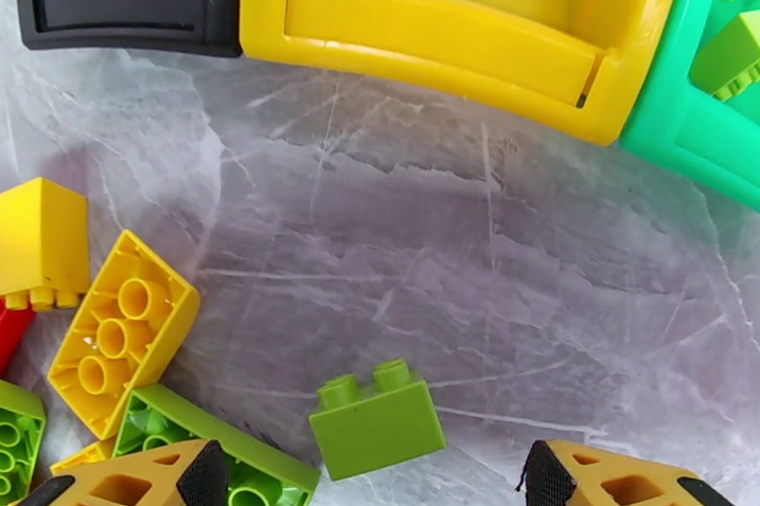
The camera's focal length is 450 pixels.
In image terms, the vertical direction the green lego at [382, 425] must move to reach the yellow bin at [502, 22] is up.
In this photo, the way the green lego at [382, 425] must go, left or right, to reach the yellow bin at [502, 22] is right.
